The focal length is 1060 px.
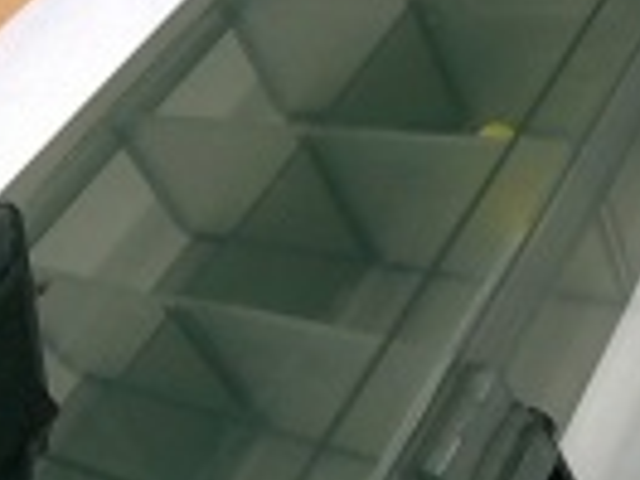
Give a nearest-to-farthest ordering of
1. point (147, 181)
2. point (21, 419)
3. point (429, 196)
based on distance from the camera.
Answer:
1. point (21, 419)
2. point (429, 196)
3. point (147, 181)

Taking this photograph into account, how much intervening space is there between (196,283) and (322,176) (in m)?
0.039

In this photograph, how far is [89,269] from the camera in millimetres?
260

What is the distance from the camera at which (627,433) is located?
0.187 m

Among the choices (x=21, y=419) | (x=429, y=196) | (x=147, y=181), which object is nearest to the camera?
(x=21, y=419)

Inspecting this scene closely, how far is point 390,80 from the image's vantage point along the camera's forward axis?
24.1 centimetres

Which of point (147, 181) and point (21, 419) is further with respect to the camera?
point (147, 181)

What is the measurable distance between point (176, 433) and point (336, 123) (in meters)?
0.083

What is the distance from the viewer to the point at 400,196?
219 mm

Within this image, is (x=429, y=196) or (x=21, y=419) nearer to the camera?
(x=21, y=419)

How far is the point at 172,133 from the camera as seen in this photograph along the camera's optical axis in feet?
0.834

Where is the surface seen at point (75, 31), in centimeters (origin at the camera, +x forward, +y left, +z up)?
(42.3, 9.3, 8.0)

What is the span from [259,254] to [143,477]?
0.062m

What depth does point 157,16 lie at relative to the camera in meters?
0.401

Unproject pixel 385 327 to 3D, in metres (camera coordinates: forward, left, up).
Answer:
(0.166, -0.011, -0.014)

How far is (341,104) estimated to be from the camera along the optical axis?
0.230m

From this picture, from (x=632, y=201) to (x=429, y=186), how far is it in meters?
0.040

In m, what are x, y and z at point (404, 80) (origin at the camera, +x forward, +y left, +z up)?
(0.244, -0.020, 0.037)

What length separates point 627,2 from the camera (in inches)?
7.98

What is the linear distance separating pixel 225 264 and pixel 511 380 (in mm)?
65

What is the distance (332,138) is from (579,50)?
2.08 inches

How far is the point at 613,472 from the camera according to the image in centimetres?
18.2
